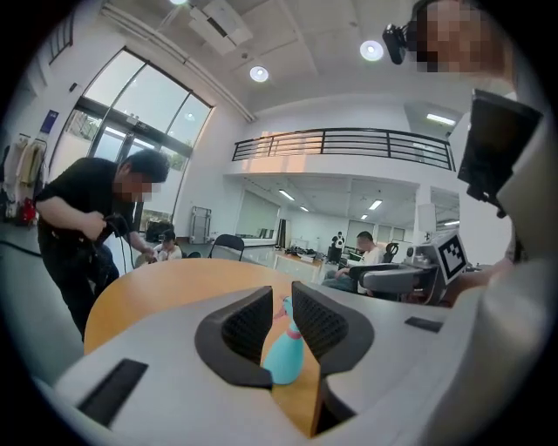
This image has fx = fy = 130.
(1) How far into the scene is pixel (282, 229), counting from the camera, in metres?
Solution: 7.718 m
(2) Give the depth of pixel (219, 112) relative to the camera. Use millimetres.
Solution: 3300 mm
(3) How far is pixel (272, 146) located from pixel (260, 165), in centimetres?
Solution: 73.2 cm
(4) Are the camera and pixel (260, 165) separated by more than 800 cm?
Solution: No
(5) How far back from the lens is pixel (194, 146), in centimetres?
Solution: 314.4 cm
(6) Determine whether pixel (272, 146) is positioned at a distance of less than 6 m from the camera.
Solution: Yes
